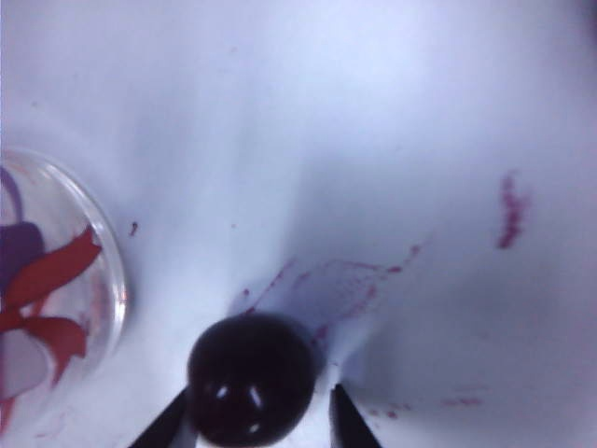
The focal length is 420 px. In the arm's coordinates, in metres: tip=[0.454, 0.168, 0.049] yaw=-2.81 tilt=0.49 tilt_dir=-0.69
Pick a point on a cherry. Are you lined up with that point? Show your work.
Cherry: at (250, 378)
Going straight down, the gripper lands at: (264, 387)
Gap right in the picture ≈ 0.000 m
Gap up in the picture ≈ 0.005 m
Picture right, in the arm's axes = (cos(yaw), sin(yaw)) = (cos(-2.81), sin(-2.81)) = (-0.946, -0.326)
Picture up, in the arm's axes = (-sin(yaw), cos(yaw)) = (0.326, -0.946)
Move = gap right × picture right + gap up × picture up = 0.000 × (-0.946, -0.326) + 0.005 × (0.326, -0.946) = (0.002, -0.005) m
Target = tip + move = (0.454, 0.168) + (0.002, -0.005) = (0.456, 0.163) m
Distance to move = √(0.002² + (-0.005)²) = 0.005 m
Lined up (within 0.02 m)? 0.005 < 0.02, so yes
